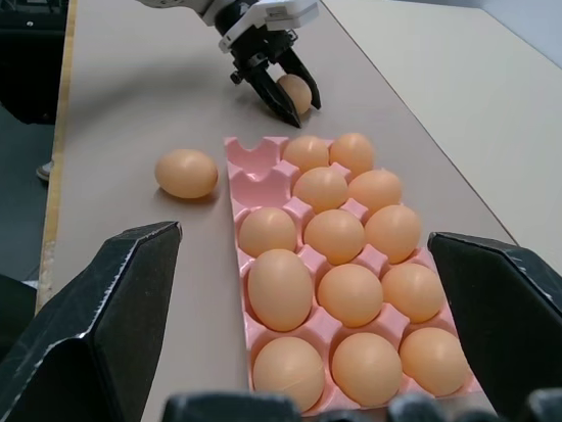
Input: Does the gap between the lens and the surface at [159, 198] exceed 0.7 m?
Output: no
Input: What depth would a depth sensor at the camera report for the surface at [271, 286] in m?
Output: 0.236 m
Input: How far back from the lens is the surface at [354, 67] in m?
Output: 0.548 m
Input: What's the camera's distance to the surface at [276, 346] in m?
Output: 0.220 m
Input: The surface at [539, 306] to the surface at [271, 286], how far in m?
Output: 0.179 m
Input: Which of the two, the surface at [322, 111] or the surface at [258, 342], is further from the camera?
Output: the surface at [322, 111]
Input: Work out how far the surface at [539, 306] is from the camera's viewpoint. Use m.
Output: 0.066 m
